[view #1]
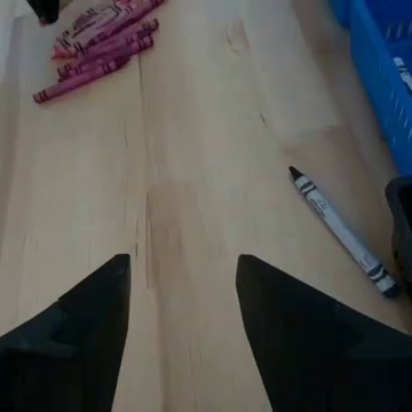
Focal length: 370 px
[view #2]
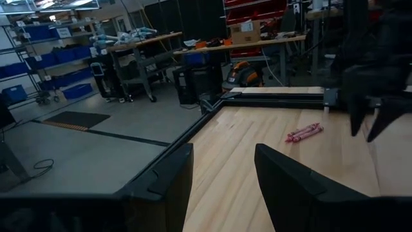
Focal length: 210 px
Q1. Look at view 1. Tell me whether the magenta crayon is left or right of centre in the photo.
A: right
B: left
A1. B

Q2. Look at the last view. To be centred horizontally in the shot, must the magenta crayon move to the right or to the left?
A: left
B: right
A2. A

